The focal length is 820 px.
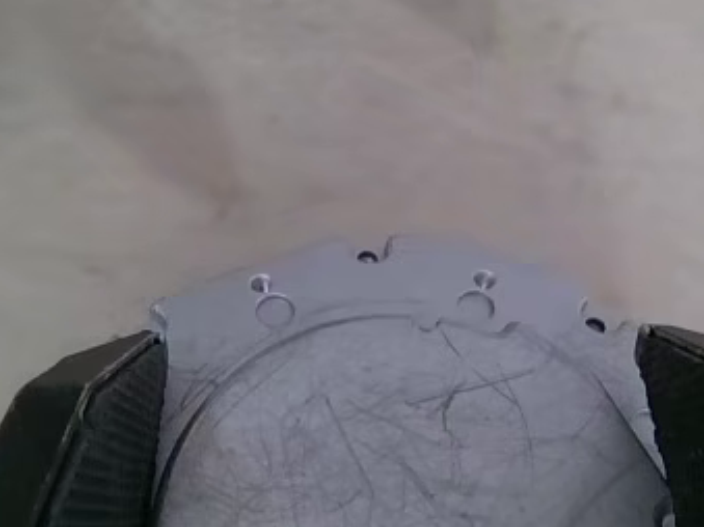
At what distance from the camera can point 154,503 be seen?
0.090 meters

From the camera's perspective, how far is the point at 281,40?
18.0 centimetres

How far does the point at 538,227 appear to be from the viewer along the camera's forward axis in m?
0.153

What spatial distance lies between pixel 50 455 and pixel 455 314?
5.6 cm

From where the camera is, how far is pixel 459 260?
112mm

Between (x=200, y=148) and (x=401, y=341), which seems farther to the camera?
(x=200, y=148)

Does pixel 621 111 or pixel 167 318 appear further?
pixel 621 111

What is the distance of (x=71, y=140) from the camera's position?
164mm

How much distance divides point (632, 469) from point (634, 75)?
109 millimetres

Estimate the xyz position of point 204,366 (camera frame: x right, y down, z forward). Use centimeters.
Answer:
(-1.8, 1.3, 10.2)

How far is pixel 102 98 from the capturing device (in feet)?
0.557

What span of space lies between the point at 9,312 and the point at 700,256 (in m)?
0.123

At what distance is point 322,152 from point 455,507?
9.0 cm

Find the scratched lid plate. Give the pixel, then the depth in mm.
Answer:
(401, 484), 91 mm

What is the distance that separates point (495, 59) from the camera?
0.587 ft

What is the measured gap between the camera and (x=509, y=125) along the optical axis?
0.168 metres

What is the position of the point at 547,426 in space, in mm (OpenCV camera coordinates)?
(23, 19, 96)

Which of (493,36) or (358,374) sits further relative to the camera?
(493,36)
